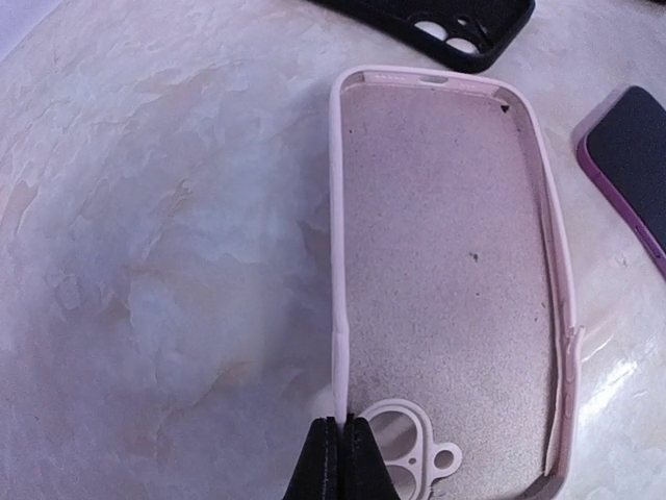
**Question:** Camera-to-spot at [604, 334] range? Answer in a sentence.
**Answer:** Its depth is about 112 millimeters.

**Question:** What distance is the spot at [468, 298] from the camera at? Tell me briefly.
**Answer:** Close to 106 millimeters.

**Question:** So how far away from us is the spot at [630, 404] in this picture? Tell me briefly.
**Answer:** About 104 millimeters.

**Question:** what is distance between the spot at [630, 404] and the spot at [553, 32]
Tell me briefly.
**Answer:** Just about 179 millimeters.

